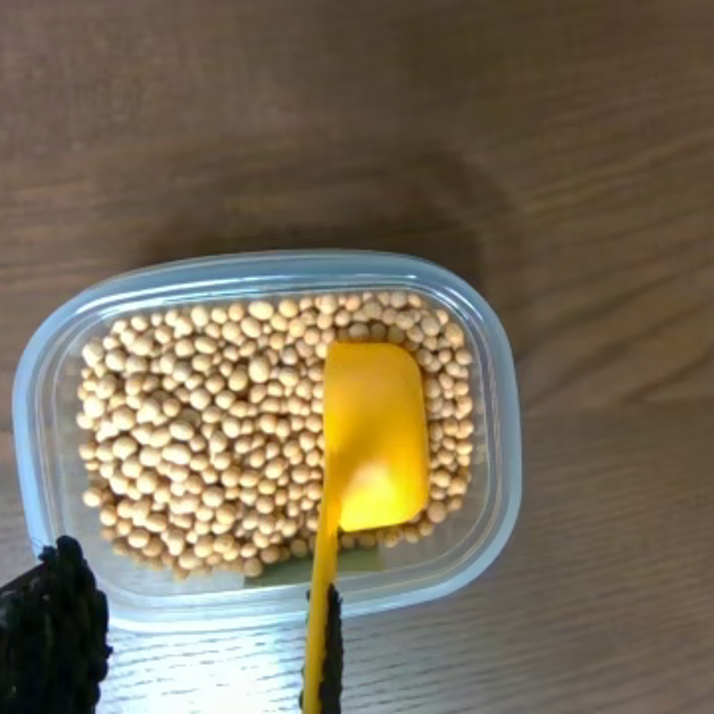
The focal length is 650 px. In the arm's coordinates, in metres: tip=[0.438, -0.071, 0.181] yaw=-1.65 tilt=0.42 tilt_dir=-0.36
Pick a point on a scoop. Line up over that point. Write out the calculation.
Scoop: at (375, 409)
Where the gripper would land: (355, 454)
Gap right in the picture ~ 0.007 m
Gap up in the picture ~ 0.014 m
Picture right, in the arm's axes = (cos(yaw), sin(yaw)) = (cos(-1.65), sin(-1.65)) = (-0.079, -0.997)
Picture up, in the arm's axes = (-sin(yaw), cos(yaw)) = (0.997, -0.079)
Move = gap right * picture right + gap up * picture up = 0.007 * (-0.079, -0.997) + 0.014 * (0.997, -0.079) = (0.013, -0.008) m
New position = tip + move = (0.438, -0.071) + (0.013, -0.008) = (0.451, -0.079) m
Distance to move = sqrt(0.013**2 + (-0.008)**2) = 0.015 m
Lined up before moving (within 0.02 m)? 0.015 < 0.02, so yes
